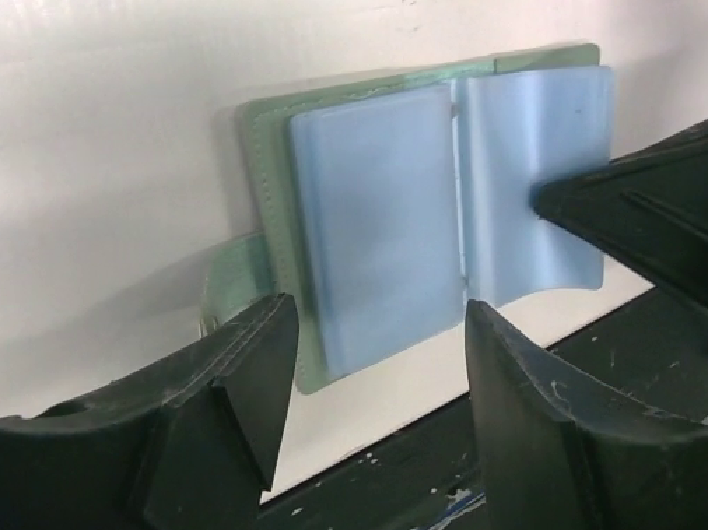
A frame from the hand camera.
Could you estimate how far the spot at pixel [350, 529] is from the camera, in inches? About 9.7 in
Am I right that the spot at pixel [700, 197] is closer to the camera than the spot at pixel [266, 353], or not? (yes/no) No
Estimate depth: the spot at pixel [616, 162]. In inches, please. About 7.7 in
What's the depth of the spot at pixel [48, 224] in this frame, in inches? About 6.0 in
